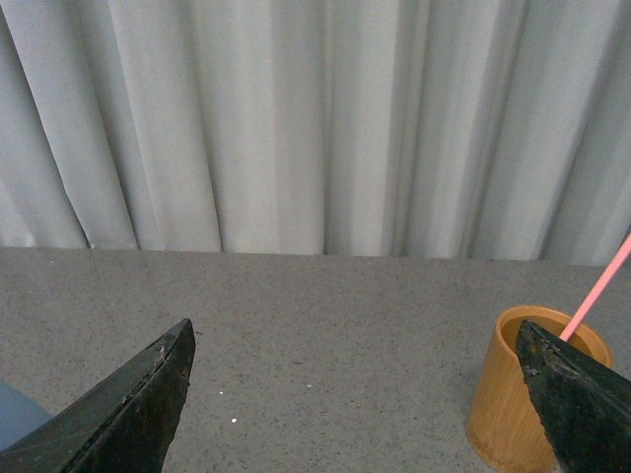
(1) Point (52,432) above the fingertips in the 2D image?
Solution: No.
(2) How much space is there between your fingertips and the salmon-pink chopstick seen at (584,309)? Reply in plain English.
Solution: The separation between the fingertips and the salmon-pink chopstick seen at (584,309) measures 30.1 centimeters.
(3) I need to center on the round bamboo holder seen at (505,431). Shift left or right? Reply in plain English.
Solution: From the hand's current position, the round bamboo holder seen at (505,431) is to the right.
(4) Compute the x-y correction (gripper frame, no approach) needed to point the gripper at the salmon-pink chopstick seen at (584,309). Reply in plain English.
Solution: The alignment correction needed for the salmon-pink chopstick seen at (584,309) in the tool frame is 20.9 centimeters right and 13.6 centimeters down.
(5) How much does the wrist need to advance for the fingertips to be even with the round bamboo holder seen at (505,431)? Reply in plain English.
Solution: The remaining forward travel before the fingers are even with the round bamboo holder seen at (505,431) is 12.4 centimeters.
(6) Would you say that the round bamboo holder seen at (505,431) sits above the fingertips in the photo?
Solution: No.
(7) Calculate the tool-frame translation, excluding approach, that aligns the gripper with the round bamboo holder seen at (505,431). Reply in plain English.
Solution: The sideways and vertical offset from the gripper's axis to the round bamboo holder seen at (505,431) is 14.8 centimeters right and 22.7 centimeters down.
